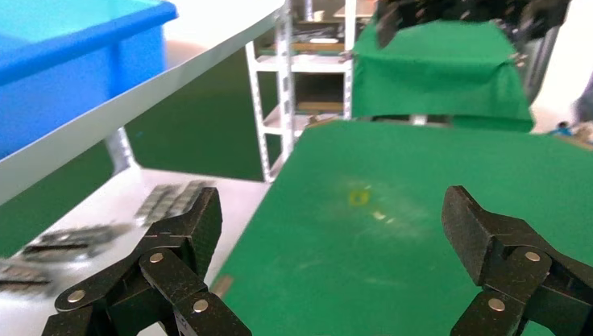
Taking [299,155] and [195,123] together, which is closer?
[299,155]

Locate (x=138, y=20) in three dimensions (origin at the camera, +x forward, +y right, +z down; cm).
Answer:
(28.4, -12.6, -11.8)

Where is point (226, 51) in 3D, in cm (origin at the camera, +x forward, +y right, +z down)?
(41.6, -8.3, -13.7)

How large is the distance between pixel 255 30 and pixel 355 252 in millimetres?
338

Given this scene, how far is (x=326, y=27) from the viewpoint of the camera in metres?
1.786

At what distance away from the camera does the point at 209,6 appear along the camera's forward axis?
21.83 inches

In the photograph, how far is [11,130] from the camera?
0.232 meters

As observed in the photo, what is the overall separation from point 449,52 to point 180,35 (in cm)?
105.9

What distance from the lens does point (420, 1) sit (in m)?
0.310

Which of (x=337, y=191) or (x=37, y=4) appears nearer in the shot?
(x=37, y=4)

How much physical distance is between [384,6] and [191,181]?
646 millimetres

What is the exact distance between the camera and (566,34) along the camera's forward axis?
1.543m

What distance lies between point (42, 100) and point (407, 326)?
0.398m

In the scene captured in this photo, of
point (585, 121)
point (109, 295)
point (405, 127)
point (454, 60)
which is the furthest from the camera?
point (585, 121)

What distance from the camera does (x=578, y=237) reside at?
1.582ft

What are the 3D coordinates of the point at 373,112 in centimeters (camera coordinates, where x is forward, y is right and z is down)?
(135.2, 29.8, -21.4)

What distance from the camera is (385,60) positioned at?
1.256 meters

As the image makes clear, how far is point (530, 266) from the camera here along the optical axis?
9.8 centimetres

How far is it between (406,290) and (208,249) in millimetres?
358

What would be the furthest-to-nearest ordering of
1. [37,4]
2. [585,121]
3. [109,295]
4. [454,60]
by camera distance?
[585,121] > [454,60] > [37,4] > [109,295]

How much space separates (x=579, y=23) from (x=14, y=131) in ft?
6.615

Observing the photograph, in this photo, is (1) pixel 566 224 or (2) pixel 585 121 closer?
(1) pixel 566 224

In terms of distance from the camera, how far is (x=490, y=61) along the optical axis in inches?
45.04
